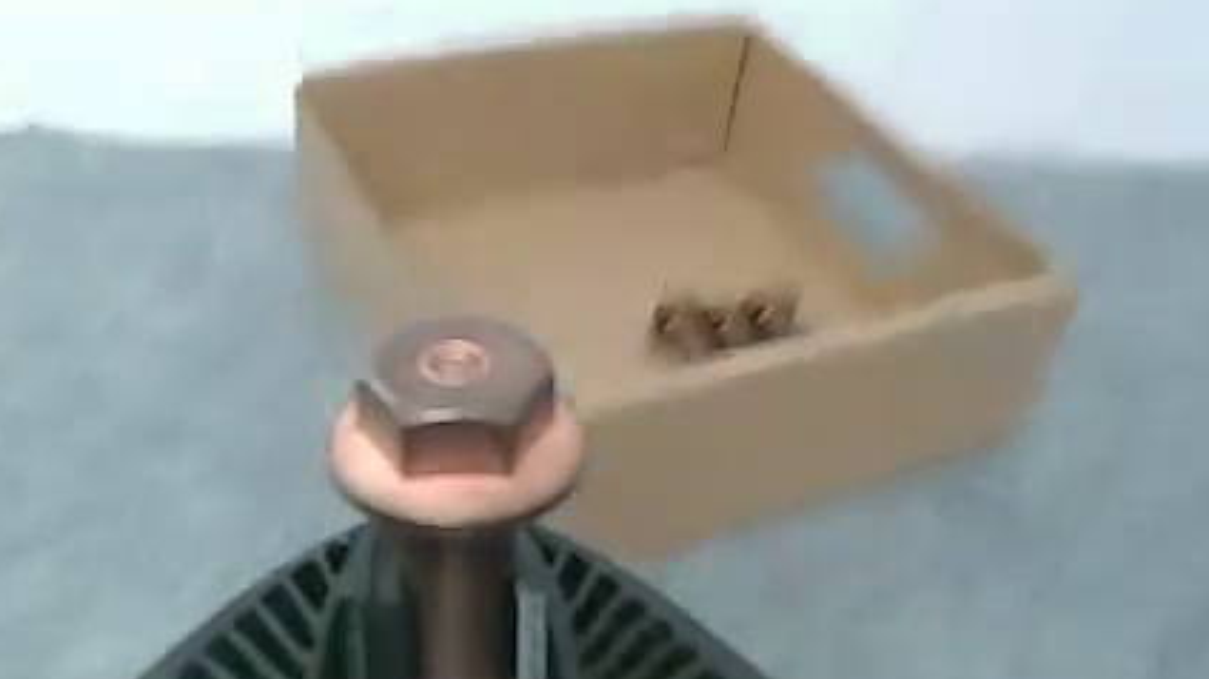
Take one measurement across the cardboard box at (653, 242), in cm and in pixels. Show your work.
Actual span ≈ 21.1 cm
Endpoints: (462, 51), (885, 475)
Apparent span = √((885 − 462)² + (475 − 51)²) = 599 px
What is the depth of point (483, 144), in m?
0.490
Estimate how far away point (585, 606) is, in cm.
11.1
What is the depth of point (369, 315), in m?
0.422
